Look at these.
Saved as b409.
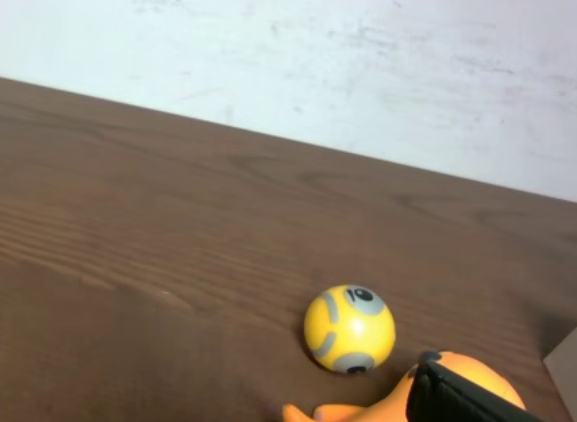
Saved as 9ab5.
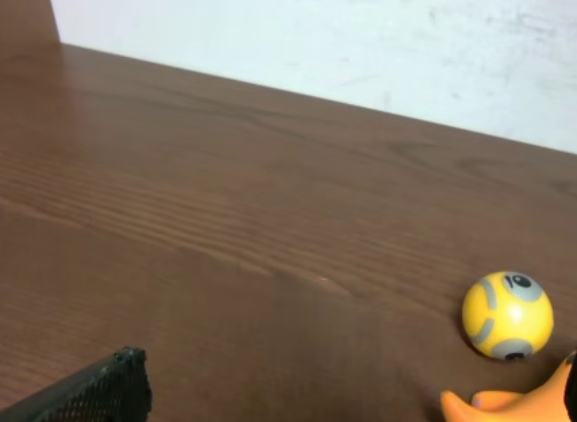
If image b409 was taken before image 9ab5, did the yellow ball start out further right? no
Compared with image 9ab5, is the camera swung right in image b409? yes
